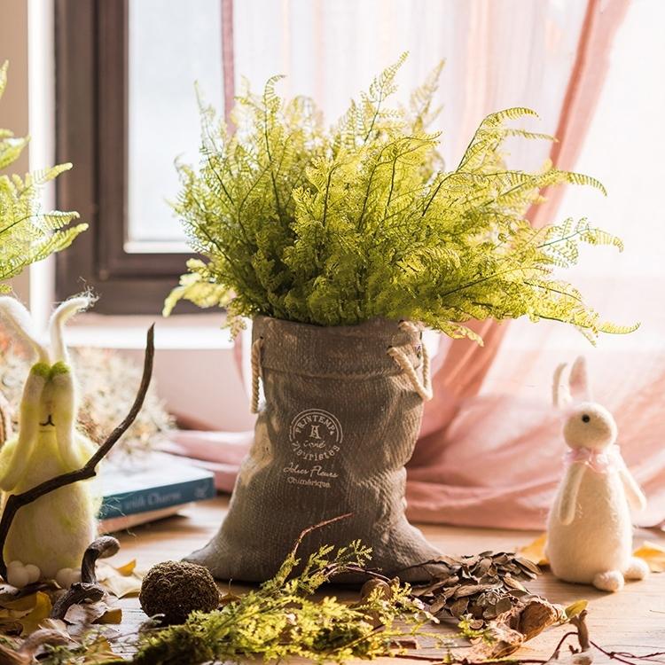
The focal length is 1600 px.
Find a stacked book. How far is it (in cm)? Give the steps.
Position in the image: (149, 489)
Edges: (102, 501), (213, 474)
Span in pixels = sqrt((213 - 102)**2 + (501 - 474)**2) = 114 px
Real span ~ 9.9 cm
Distance = focal length * real span / span in pixels = 1600 * 9.9 / 114 = 138.9 cm
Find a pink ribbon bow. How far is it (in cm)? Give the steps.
Position in the image: (596, 458)
Edges: (564, 457), (622, 460)
Span in pixels = sqrt((622 - 564)**2 + (460 - 457)**2) = 58 px
Real span ~ 4.5 cm
Distance = focal length * real span / span in pixels = 1600 * 4.5 / 58 = 124.1 cm
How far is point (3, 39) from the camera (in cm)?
160.0
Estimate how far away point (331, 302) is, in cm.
117.9
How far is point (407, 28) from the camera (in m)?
1.475
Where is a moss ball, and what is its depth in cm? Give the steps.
Position in the image: (177, 590)
Edges: (140, 593), (216, 588)
Span in pixels = sqrt((216 - 140)**2 + (593 - 588)**2) = 76 px
Real span ~ 5.3 cm
Distance = focal length * real span / span in pixels = 1600 * 5.3 / 76 = 111.6 cm
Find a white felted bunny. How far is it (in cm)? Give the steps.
Position in the image: (592, 494)
Edges: (578, 359), (603, 590)
Span in pixels = sqrt((603 - 578)**2 + (590 - 359)**2) = 232 px
Real span ~ 17.9 cm
Distance = focal length * real span / span in pixels = 1600 * 17.9 / 232 = 123.4 cm
